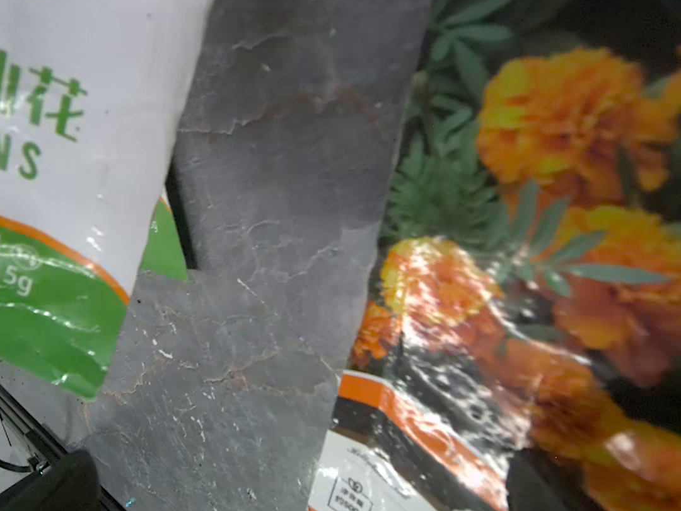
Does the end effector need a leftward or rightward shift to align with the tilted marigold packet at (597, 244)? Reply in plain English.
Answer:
Right!
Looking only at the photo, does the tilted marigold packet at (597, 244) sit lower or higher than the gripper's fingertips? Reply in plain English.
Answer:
The tilted marigold packet at (597, 244) is higher in the photo.
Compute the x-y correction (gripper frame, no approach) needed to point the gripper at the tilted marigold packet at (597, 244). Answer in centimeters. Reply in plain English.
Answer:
It's 5.5 cm right and 5.0 cm up in the gripper's frame.
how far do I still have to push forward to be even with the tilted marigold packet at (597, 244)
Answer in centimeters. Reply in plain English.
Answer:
0.8 cm more.
